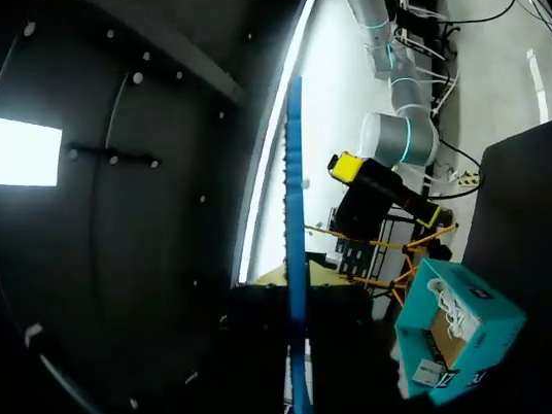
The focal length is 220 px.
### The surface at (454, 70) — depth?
1673 millimeters

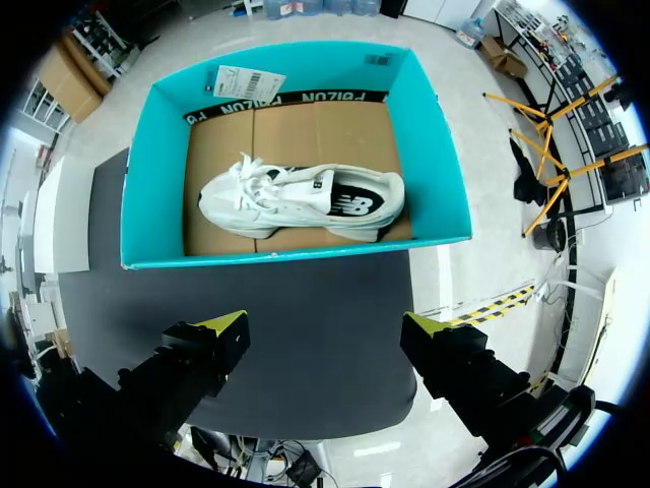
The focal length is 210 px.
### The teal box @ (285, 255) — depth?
176 millimeters

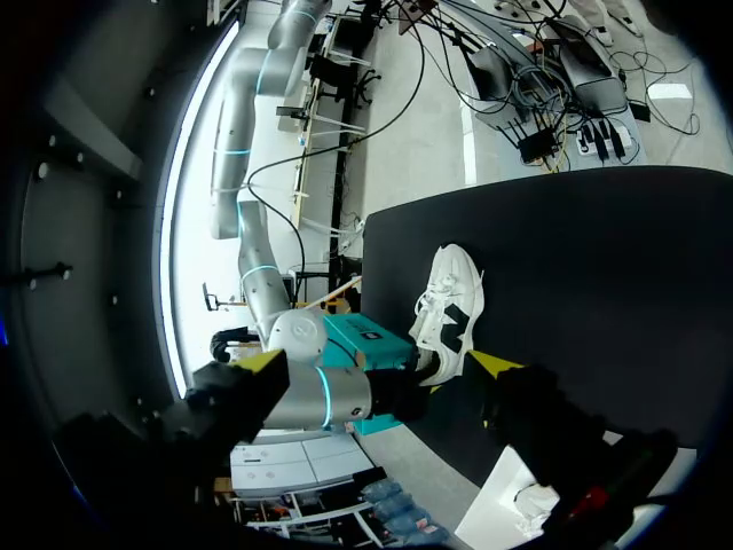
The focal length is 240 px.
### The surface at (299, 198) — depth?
2729 millimeters

